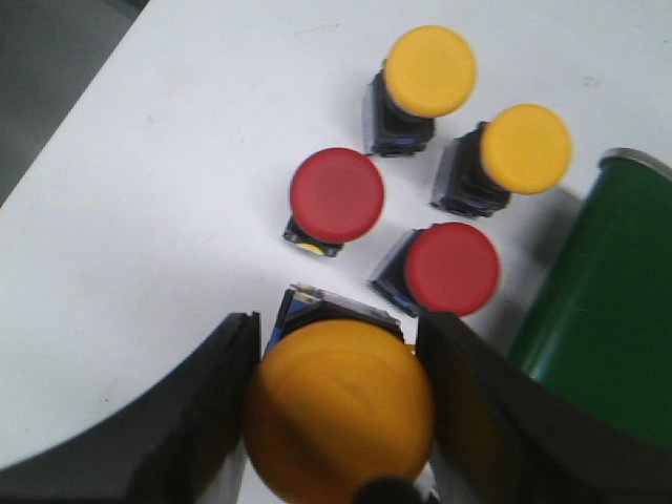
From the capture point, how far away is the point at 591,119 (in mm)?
301

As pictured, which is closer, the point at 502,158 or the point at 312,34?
the point at 502,158

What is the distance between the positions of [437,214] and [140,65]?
17.6cm

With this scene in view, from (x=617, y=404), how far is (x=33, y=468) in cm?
21.9

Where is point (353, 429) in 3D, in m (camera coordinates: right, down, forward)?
(0.003, 0.038, 0.097)

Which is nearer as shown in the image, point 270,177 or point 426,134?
point 426,134

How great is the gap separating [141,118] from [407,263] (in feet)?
0.527

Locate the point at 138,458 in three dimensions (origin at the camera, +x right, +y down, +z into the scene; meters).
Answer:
(-0.024, 0.028, 0.063)

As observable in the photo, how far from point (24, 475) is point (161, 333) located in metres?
0.206

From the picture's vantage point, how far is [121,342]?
0.839ft

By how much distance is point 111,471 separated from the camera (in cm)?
6.0

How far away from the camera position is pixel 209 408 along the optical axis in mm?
82

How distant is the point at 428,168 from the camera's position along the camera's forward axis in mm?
285

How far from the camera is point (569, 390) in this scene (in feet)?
0.693

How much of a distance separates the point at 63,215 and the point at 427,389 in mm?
220

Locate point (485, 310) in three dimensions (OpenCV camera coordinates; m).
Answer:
(0.080, 0.044, 0.279)

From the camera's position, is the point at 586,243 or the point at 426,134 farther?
the point at 426,134

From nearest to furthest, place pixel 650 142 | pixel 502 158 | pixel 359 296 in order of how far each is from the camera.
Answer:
pixel 502 158 < pixel 359 296 < pixel 650 142

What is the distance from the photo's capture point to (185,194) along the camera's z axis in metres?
0.267

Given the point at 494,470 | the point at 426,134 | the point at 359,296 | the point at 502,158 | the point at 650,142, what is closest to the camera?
the point at 494,470

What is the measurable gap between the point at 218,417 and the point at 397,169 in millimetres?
212

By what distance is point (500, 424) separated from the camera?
7.7cm

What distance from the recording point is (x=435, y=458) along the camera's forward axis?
0.362 feet
